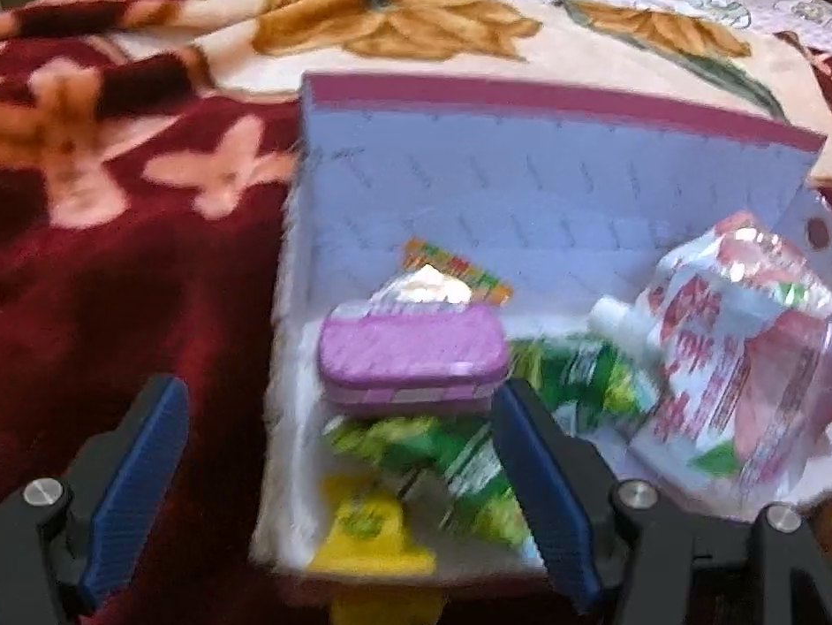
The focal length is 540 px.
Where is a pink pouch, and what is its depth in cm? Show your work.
Location: (385, 354)
Endpoints: (318, 358), (508, 358)
Span in the image = 508 − 318 = 190 px
Real span ≈ 5.5 cm
Depth = focal length × real span ÷ span in the image = 540 × 5.5 ÷ 190 = 15.6 cm
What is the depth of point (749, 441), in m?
0.121
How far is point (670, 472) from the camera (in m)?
0.143
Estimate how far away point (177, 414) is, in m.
0.106
